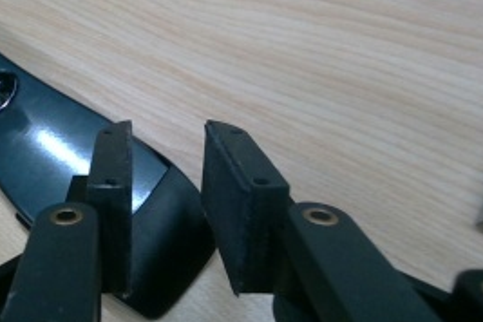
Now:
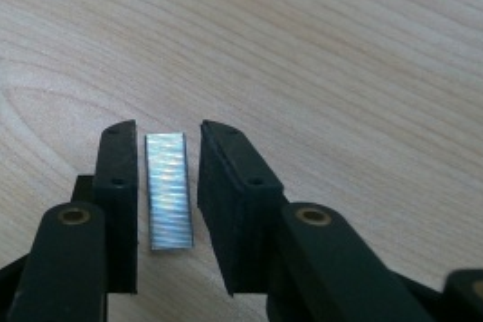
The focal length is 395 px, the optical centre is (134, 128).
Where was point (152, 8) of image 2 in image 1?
[387, 145]
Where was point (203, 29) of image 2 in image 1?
[453, 171]
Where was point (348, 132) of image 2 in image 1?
out of view
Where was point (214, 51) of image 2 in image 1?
[474, 196]
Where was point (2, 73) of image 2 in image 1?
hidden
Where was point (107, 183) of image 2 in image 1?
on the gripper
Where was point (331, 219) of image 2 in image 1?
on the gripper
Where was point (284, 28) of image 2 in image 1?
out of view
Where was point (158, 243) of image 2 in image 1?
out of view
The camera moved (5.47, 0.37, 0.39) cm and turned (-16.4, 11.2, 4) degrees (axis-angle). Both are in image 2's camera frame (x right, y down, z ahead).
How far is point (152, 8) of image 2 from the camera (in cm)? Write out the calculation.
Match in image 1: (387, 145)
Lens distortion: small
With the camera's turn undone = (387, 145) rotated by (16.4, -11.2, -4) degrees = (292, 19)
Disparity in x = 292 - 152 = 140 px
Pixels from centre = 292 - 134 = 158 px
Depth = (focal length · move right - pixels from centre · move ahead) / disparity = (395 · 5.47 - 158 · 0.39) / 140 = (2160.65 - 61.62) / 140 = 2099.03 / 140 = 15.0 cm
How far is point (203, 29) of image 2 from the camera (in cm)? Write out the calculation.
Match in image 1: (453, 171)
Lens distortion: small
With the camera's turn undone = (453, 171) rotated by (16.4, -11.2, -4) degrees = (344, 41)
Disparity in x = 344 - 203 = 141 px
Pixels from centre = 344 - 134 = 210 px
Depth = (focal length · move right - pixels from centre · move ahead) / disparity = (395 · 5.47 - 210 · 0.39) / 141 = (2160.65 - 81.9) / 141 = 2078.75 / 141 = 14.7 cm
